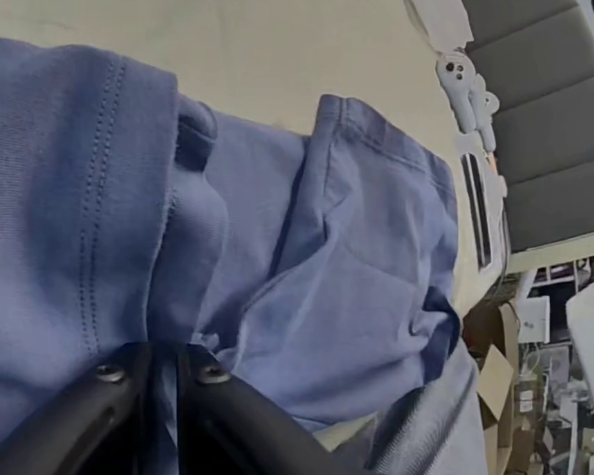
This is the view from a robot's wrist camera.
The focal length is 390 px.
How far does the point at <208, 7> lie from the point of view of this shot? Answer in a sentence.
The point at <208, 7> is at a depth of 0.174 meters.

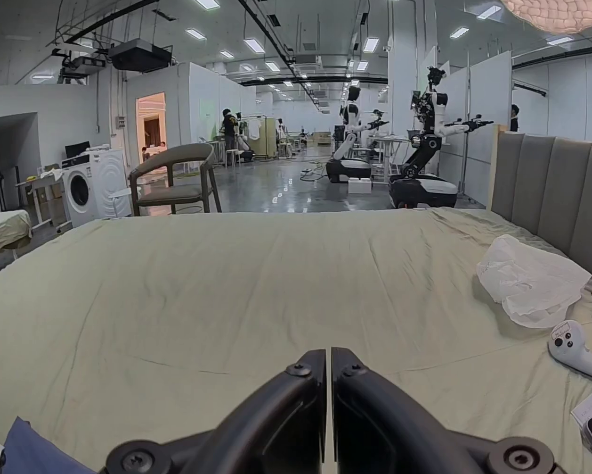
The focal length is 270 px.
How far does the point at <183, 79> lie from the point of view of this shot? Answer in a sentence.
The point at <183, 79> is at a depth of 6.110 meters.

